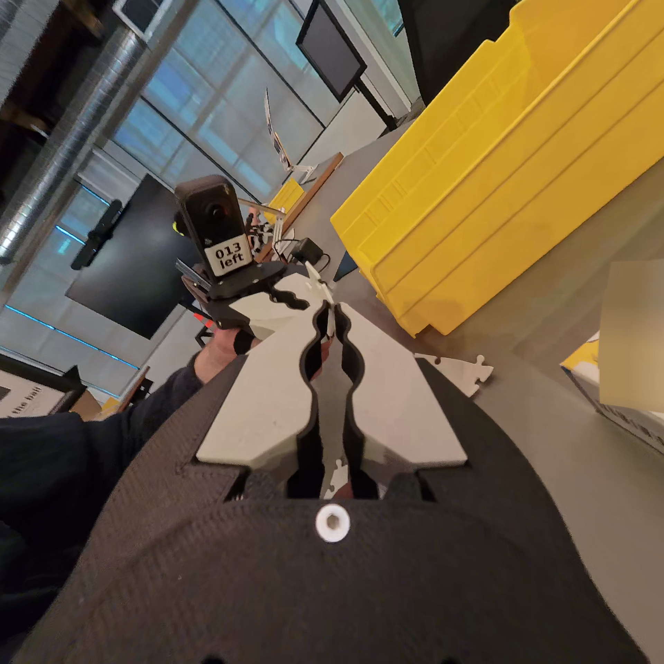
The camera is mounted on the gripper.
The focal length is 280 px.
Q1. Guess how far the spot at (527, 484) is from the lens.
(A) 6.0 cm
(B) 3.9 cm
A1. (A)

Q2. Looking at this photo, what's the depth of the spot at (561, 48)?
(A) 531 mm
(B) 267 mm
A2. (B)

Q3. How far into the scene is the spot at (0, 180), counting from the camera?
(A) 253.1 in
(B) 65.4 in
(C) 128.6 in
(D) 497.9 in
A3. (C)

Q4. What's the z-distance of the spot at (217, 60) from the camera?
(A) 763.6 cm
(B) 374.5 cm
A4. (B)

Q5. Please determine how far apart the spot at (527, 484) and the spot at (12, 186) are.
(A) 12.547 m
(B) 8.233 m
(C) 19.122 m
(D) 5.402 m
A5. (D)

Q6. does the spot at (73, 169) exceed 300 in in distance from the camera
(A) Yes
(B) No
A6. (B)

